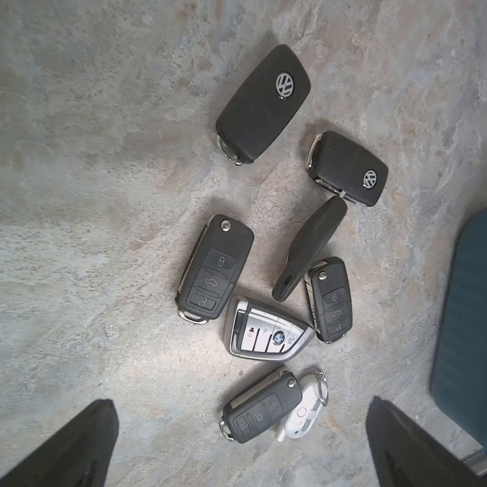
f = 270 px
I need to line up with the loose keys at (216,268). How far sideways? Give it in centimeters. 1.7 to the left
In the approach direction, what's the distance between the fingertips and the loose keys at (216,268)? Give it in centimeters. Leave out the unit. 8.5
